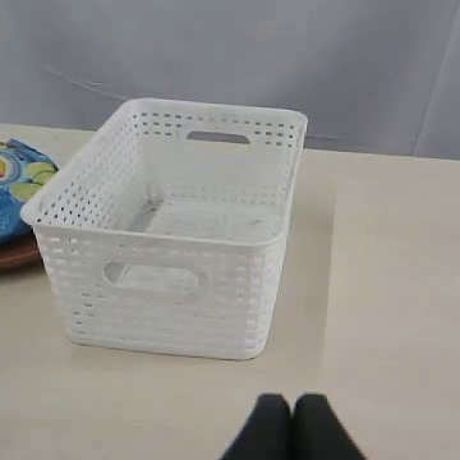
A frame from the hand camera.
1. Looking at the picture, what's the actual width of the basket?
147 millimetres.
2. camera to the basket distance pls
526 millimetres.
